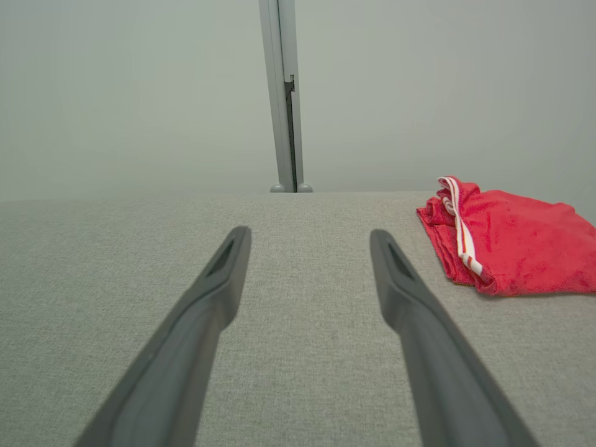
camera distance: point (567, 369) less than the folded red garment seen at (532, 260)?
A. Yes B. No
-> A
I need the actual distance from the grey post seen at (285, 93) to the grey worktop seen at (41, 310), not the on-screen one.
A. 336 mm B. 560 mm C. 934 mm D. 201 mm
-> B
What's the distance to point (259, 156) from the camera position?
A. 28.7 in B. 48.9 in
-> A
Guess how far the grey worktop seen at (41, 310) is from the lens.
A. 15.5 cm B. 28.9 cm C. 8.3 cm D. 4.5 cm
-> B
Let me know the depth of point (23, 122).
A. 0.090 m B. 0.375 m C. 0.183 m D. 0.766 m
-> D
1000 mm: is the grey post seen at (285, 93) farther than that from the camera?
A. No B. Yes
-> A
